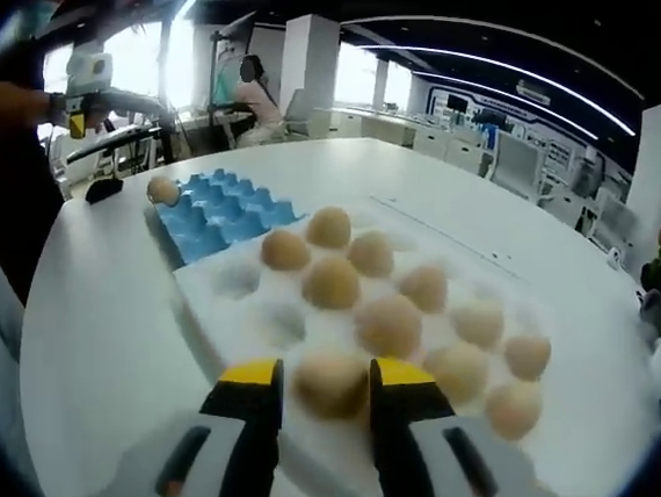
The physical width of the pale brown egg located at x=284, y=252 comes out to 0.04 m.
